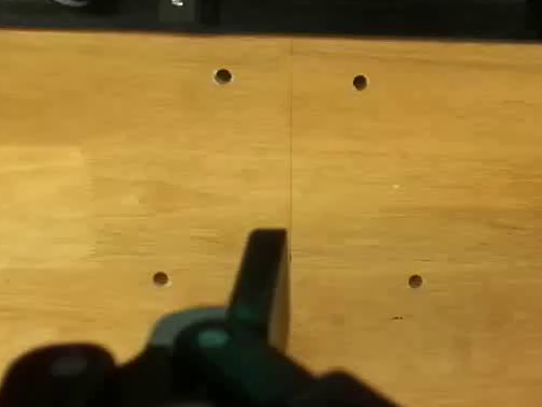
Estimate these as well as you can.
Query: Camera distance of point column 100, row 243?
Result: 49.8cm
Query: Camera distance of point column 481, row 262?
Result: 48.8cm
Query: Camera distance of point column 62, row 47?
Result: 46.7cm
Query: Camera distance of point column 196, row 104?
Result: 47.0cm
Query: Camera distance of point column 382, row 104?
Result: 46.4cm
